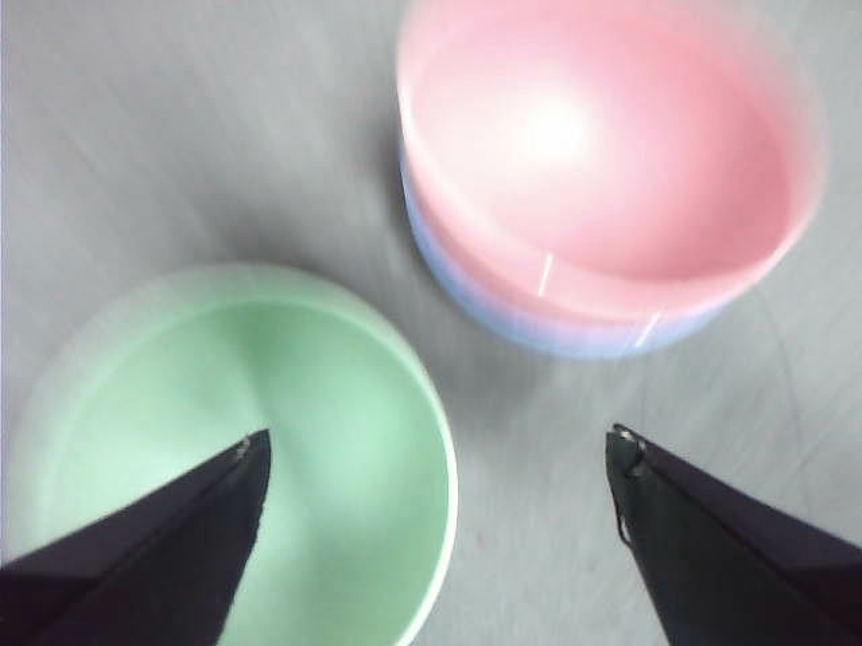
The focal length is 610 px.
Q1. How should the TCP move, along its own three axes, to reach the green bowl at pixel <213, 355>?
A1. left by 0.090 meters; down by 0.025 meters; forward by 0.107 meters

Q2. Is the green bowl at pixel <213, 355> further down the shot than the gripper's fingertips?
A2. no

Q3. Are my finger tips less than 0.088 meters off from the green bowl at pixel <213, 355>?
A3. no

